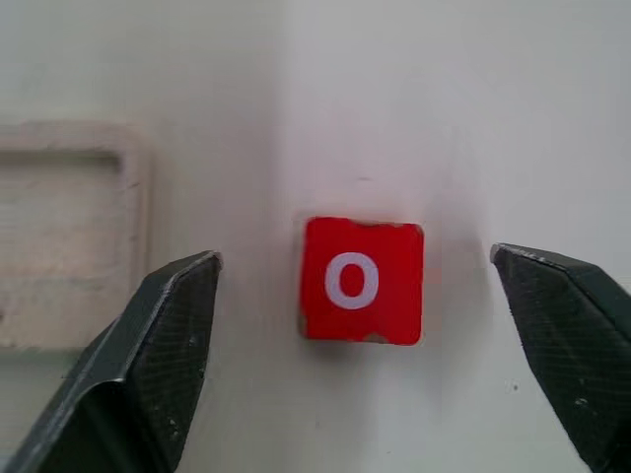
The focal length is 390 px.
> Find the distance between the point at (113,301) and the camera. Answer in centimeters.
9.8 centimetres
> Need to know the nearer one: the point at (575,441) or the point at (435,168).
the point at (575,441)
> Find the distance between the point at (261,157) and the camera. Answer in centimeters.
10.9 centimetres
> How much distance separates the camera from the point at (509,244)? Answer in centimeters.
10.0 centimetres
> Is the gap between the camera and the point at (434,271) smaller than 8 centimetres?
nope
